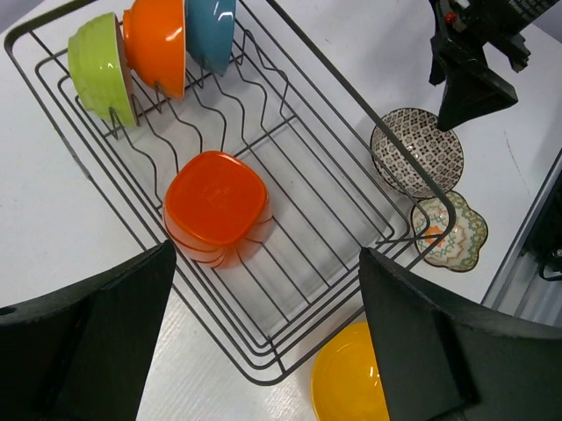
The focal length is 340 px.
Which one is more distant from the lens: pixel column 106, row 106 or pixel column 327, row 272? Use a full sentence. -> For pixel column 106, row 106 versus pixel column 327, row 272, the deeper object is pixel column 327, row 272.
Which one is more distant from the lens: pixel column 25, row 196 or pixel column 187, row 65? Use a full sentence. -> For pixel column 25, row 196 versus pixel column 187, row 65, the deeper object is pixel column 187, row 65.
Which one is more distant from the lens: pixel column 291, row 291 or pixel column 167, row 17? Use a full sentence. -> For pixel column 291, row 291 versus pixel column 167, row 17, the deeper object is pixel column 291, row 291.
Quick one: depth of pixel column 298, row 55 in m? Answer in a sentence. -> The camera's distance to pixel column 298, row 55 comes out to 0.484 m.
